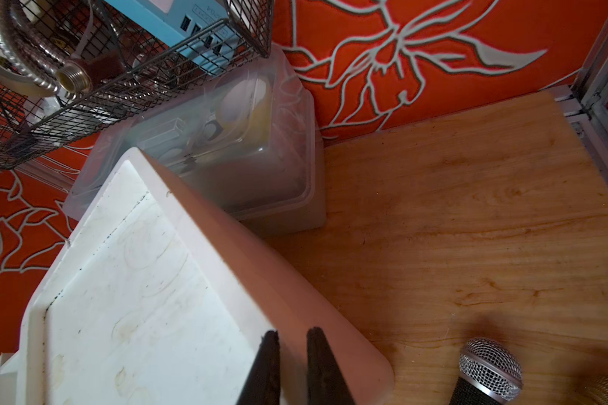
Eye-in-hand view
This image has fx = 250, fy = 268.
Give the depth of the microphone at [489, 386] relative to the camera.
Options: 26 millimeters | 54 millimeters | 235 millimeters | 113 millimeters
235 millimeters

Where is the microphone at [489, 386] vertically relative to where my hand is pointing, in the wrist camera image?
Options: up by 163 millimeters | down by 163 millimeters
down by 163 millimeters

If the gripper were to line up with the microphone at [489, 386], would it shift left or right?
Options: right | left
right

